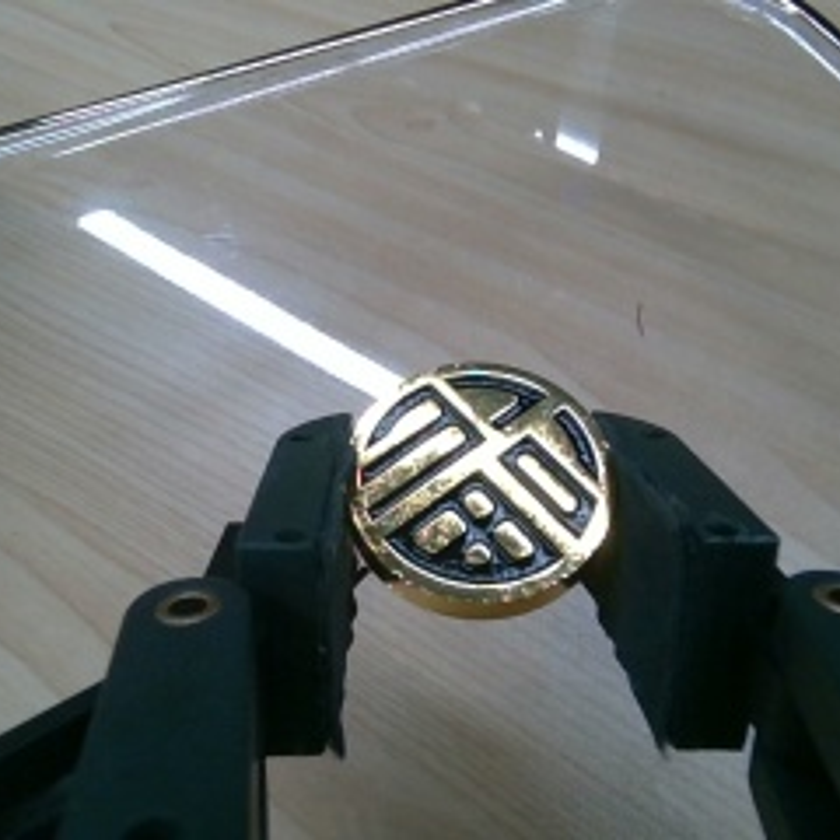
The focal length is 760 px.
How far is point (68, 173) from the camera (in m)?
0.234
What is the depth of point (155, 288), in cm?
20.4
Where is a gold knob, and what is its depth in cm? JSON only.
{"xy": [481, 495], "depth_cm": 8.8}
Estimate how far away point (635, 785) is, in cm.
13.0
